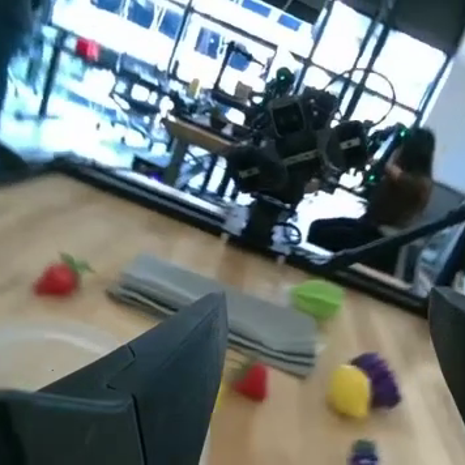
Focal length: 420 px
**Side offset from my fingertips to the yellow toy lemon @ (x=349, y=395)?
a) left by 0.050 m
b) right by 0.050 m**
b)

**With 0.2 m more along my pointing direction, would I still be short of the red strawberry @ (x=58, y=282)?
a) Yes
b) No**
a)

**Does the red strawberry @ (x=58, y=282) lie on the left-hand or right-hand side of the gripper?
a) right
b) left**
b)

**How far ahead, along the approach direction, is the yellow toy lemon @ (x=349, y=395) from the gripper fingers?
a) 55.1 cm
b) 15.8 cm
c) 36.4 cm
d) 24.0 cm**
d)

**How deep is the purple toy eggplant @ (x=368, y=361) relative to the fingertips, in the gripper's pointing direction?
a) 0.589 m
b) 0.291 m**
b)

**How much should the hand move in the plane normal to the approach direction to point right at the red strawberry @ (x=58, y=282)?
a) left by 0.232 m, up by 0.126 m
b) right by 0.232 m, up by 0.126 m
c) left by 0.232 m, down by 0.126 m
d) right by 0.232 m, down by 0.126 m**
c)

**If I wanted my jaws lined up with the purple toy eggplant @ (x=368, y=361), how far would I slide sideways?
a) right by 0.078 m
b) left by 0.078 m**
a)

